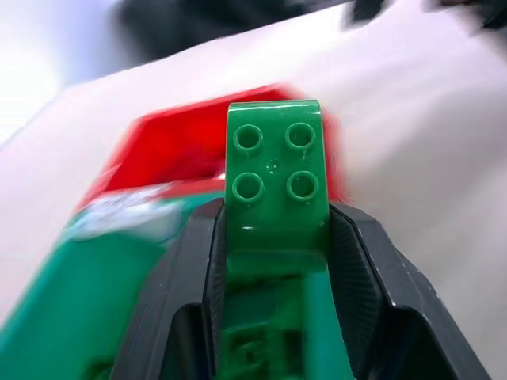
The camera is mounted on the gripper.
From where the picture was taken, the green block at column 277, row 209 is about 8.8cm away.
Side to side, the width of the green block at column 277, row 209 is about 2.9cm.
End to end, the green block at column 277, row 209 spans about 5.3cm.
